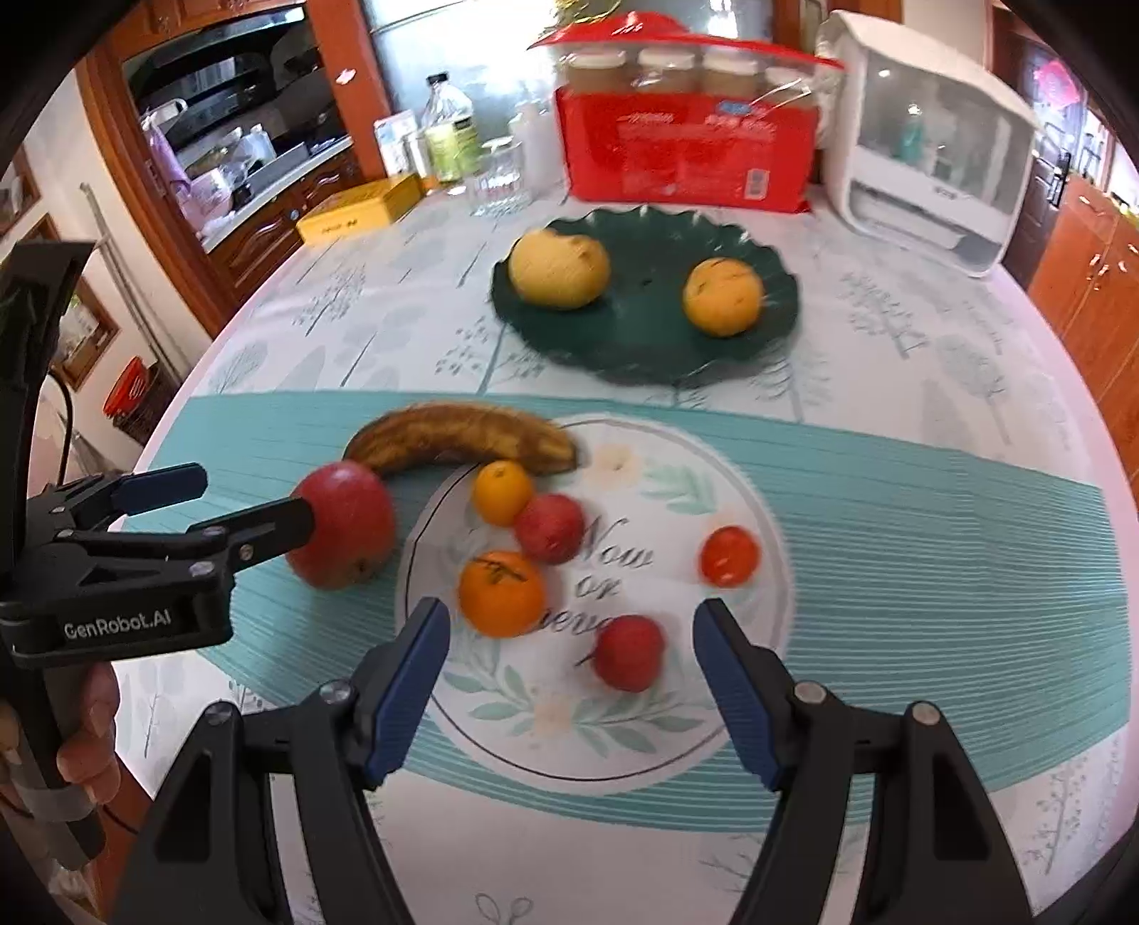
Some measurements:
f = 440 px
Given a maximum jaw aperture of 0.02 m, is the smooth orange at pixel (500, 585) too wide to be grasped between the jaws?
yes
If we moved the red fruit at pixel (349, 544) instead of the camera, which way sideways would it need to go to be horizontally centred in the photo?
right
